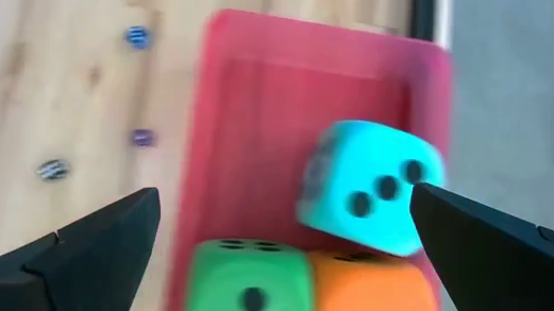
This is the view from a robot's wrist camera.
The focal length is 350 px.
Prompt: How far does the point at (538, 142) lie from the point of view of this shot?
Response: about 129.1 cm

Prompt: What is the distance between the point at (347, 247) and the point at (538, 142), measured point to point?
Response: about 133.6 cm

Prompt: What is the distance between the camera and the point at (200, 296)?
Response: about 20.9 cm

